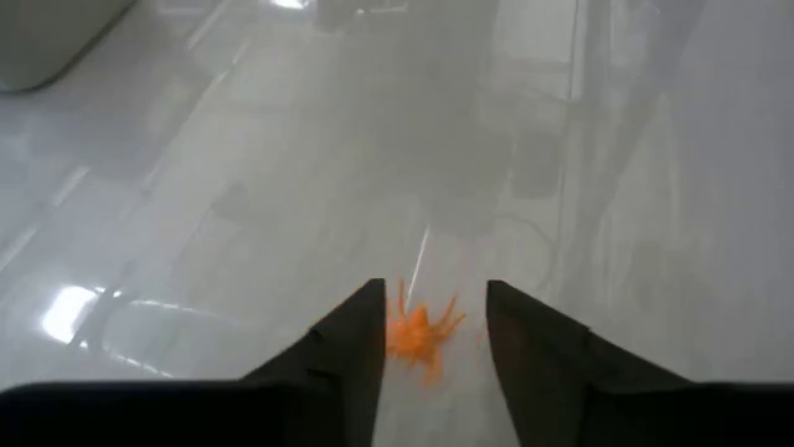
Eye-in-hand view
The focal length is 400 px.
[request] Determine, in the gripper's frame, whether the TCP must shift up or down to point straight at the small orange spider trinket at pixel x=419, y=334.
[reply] Down.
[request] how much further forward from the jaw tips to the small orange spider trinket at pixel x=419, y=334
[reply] 15 mm.
